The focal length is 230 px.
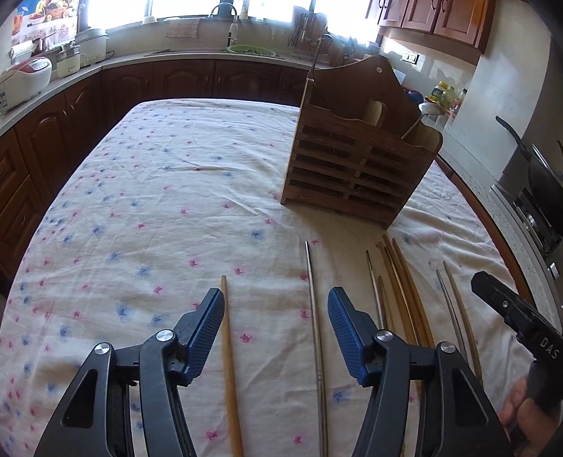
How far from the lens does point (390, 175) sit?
0.706 feet

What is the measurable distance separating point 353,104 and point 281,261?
0.186 metres

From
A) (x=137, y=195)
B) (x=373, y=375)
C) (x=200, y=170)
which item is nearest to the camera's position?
(x=373, y=375)

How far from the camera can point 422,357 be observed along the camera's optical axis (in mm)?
63

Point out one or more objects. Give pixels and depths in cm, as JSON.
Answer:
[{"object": "metal chopstick", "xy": [317, 342], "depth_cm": 15.8}, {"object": "wooden chopstick", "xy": [230, 361], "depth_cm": 13.6}, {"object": "wooden utensil holder", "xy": [355, 157], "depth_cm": 20.7}, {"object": "desk", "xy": [144, 198], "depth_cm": 21.8}]

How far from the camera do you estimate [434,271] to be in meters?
0.238

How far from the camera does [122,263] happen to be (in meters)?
0.163

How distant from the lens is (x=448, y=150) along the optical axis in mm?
503

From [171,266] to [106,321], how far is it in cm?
7.5

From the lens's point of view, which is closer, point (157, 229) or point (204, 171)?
point (157, 229)

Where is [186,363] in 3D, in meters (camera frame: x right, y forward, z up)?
(-0.032, 0.064, -0.047)

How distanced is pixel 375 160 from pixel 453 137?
2.938ft

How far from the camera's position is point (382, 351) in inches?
2.67

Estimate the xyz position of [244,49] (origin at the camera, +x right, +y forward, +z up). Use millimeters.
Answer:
(-212, 1072, 1104)

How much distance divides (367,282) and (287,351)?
0.104 m

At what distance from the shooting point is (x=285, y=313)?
0.171 m

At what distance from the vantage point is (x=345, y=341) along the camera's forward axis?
0.084m

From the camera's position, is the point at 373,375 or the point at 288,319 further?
the point at 288,319
